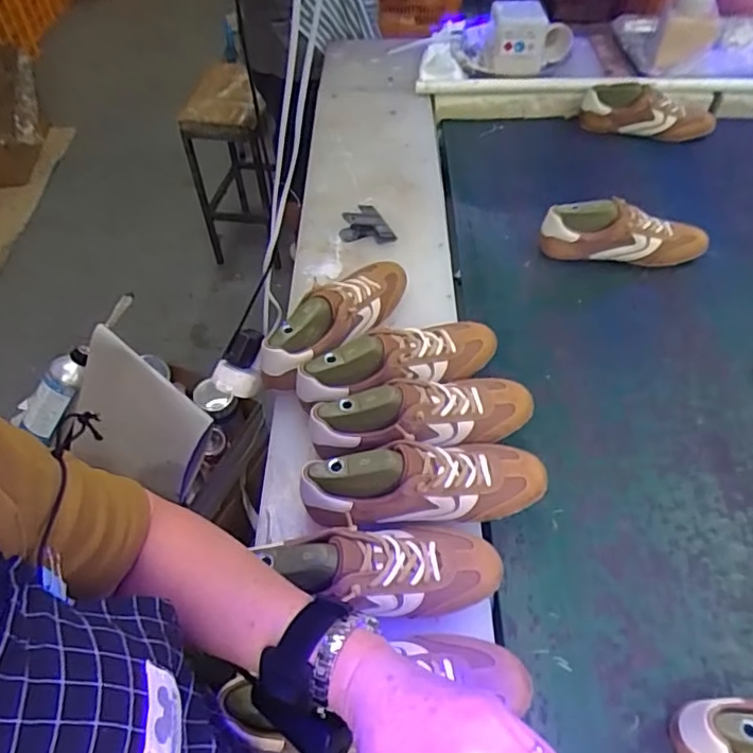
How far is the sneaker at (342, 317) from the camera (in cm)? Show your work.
Opposite edges: (259, 370), (403, 268)
Actual size across the line of sight ~ 23.4 cm
Size in pixels = sqrt((403 - 259)**2 + (370 - 268)**2) = 176 px
Focal length ~ 600 px
Depth = focal length * actual size / size in pixels = 600 * 23.4 / 176 = 79.8 cm
